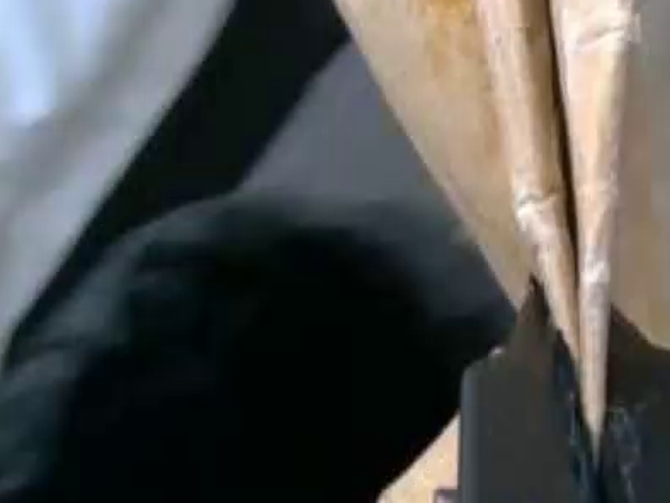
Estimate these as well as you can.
The estimated depth of pixel (x=60, y=179) from the camera is 61 cm.
The estimated depth of pixel (x=250, y=73) from the camera is 72 cm.
The estimated depth of pixel (x=150, y=169) from the camera is 68 cm.
The estimated depth of pixel (x=90, y=123) from the camera is 62 cm.
The estimated depth of pixel (x=550, y=357) from the camera is 12 cm.
The estimated depth of pixel (x=5, y=469) from the camera is 33 cm.
